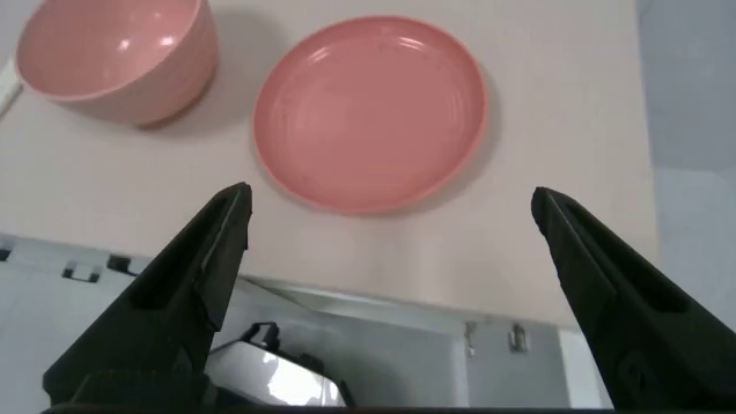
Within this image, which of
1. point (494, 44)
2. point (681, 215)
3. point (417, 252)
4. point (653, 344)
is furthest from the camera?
point (681, 215)

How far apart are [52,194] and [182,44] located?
178mm

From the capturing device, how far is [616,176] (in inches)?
9.99

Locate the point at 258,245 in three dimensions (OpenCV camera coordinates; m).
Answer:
(-0.077, 0.027, 0.265)

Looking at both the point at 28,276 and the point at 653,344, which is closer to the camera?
the point at 653,344

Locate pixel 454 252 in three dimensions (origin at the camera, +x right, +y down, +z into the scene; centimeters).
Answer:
(5.5, 3.0, 24.5)

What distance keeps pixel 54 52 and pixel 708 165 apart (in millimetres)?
1161

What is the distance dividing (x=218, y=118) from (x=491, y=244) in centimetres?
24.4

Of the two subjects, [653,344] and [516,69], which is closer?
[653,344]

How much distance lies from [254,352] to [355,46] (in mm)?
842

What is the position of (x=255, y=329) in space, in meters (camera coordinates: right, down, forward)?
(-0.293, 0.316, 0.969)

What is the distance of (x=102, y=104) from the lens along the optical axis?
25.9cm

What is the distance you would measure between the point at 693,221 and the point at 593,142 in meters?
0.930

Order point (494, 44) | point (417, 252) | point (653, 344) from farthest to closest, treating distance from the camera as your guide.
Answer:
point (494, 44)
point (417, 252)
point (653, 344)

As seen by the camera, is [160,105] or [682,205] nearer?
[160,105]

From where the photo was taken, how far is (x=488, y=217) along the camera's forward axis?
252mm

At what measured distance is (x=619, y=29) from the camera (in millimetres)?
310

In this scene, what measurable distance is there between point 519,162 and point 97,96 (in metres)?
0.292

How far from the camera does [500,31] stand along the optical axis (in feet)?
1.082

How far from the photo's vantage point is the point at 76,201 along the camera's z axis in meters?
0.305

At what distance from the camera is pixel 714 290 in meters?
0.867

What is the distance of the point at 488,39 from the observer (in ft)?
1.070

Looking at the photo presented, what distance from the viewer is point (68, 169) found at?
12.65 inches
